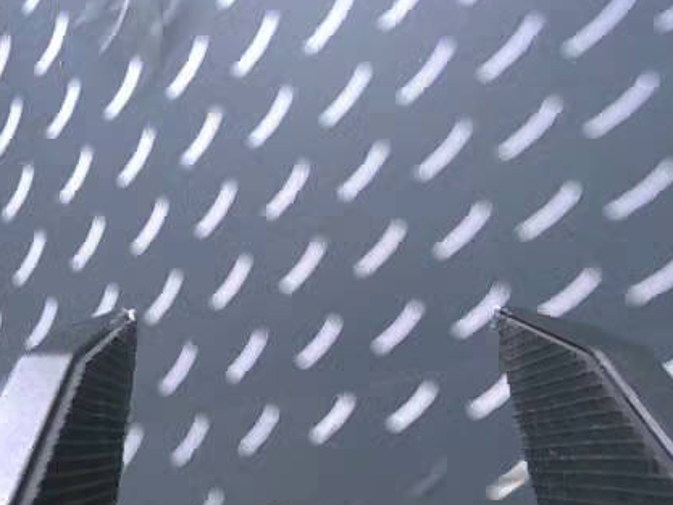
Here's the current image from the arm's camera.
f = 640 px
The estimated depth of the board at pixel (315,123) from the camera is 17 cm.
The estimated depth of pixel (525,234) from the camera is 16 cm.
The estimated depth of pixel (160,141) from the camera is 18 cm.
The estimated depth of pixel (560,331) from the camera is 9 cm.
